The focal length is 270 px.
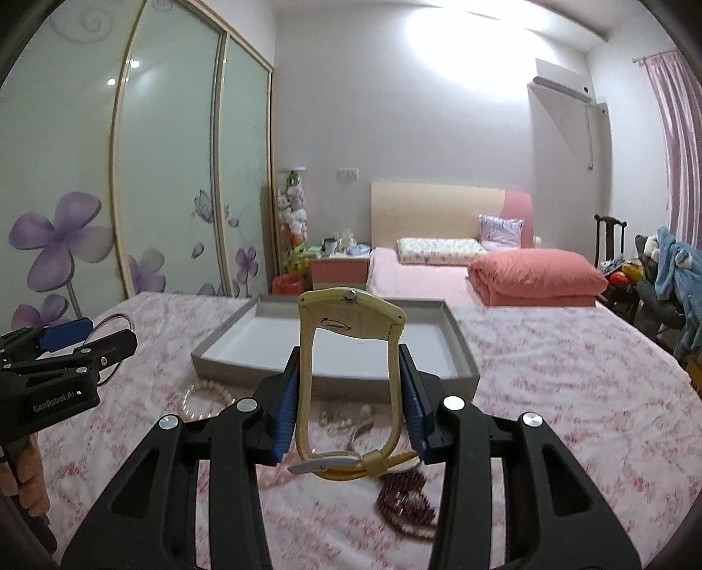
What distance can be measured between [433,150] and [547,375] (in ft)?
7.28

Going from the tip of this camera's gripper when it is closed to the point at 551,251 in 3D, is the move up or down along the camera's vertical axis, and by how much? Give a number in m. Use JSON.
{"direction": "up", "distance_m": 0.213}

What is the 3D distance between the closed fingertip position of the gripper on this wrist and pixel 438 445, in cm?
7.0

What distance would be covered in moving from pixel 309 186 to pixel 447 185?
3.878ft

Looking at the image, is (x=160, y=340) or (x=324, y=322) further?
(x=160, y=340)

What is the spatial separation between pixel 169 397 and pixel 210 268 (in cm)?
142.9

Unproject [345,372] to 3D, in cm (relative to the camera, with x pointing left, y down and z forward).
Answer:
(0.7, 10.5, 31.1)

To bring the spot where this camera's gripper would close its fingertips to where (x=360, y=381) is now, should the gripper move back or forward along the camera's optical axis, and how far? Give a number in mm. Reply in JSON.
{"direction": "forward", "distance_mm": 121}

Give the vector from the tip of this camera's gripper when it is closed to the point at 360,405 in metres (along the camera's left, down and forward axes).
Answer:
(-0.009, 0.087, 0.128)

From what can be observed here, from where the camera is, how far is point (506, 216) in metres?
2.04

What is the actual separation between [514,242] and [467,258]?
0.62 m

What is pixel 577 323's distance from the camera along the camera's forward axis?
14.83 inches

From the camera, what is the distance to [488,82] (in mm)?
1738

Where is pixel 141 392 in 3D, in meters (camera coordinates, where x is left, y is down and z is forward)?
(0.262, 0.134, 0.242)

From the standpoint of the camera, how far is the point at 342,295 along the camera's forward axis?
10.6cm

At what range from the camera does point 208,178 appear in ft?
4.55

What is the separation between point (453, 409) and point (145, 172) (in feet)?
4.47

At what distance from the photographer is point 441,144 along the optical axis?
201.0 centimetres

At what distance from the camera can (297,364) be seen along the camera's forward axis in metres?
0.10

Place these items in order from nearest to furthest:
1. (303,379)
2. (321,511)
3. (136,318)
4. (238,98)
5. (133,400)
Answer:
(303,379) → (321,511) → (133,400) → (136,318) → (238,98)

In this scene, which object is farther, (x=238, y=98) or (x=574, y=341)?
(x=238, y=98)

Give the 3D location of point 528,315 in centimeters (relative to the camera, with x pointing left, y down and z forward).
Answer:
(-33.4, 5.9, 42.8)

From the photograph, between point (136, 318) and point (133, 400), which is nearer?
point (133, 400)

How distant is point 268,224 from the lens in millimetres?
2267

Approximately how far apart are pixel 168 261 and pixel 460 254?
1.80 metres

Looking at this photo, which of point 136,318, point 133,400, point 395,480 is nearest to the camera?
point 395,480

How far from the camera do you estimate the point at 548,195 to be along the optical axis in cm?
197.9
